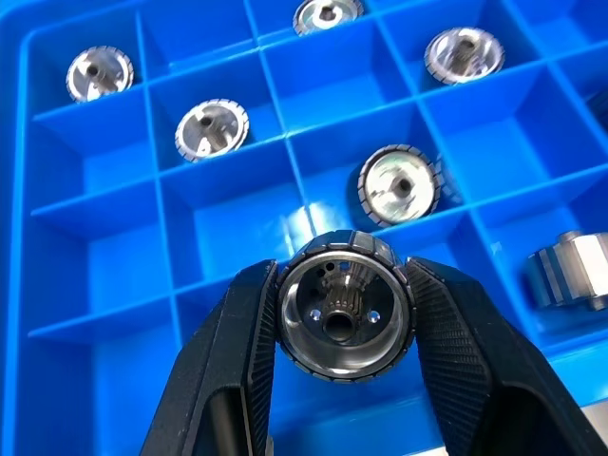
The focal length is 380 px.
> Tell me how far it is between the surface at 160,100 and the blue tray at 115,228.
around 5.9cm
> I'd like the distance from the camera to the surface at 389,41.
around 15.8cm
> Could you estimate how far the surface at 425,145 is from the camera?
around 14.8cm
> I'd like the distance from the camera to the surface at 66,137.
around 16.9cm
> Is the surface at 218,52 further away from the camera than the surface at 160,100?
yes
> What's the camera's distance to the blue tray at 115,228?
around 16.1cm
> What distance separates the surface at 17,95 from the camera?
around 15.4cm
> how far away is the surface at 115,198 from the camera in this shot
around 14.3cm
